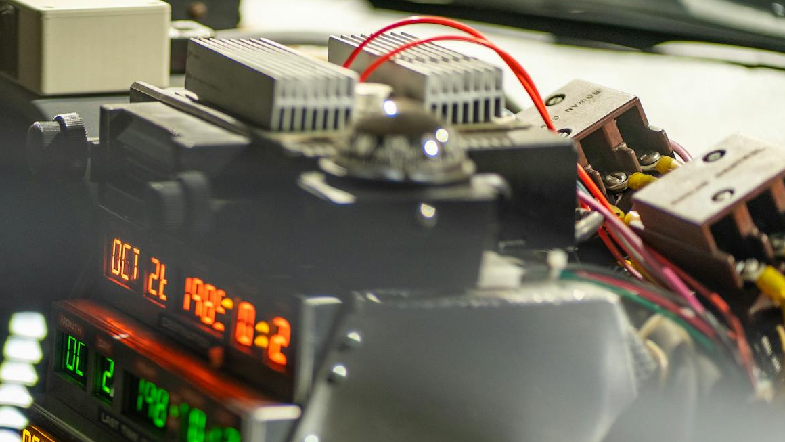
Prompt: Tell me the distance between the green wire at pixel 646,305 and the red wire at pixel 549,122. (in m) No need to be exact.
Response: 0.2

